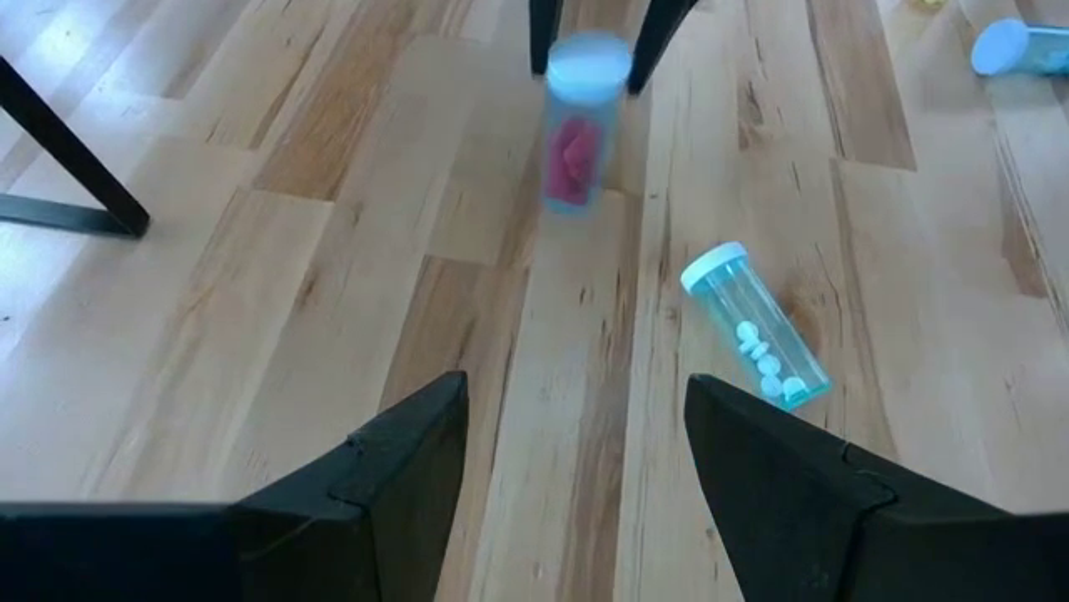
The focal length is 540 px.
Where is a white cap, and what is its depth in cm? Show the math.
Pixel: (729, 251)
Edge pixels: (682, 285), (740, 243)
Span in pixels = √((740 − 682)² + (285 − 243)²) = 72 px
Real span ≈ 2.6 cm
Distance = focal length × real span / span in pixels = 540 × 2.6 / 72 = 19.5 cm
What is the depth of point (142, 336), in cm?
19.8
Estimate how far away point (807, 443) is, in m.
0.07
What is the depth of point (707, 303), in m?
0.21
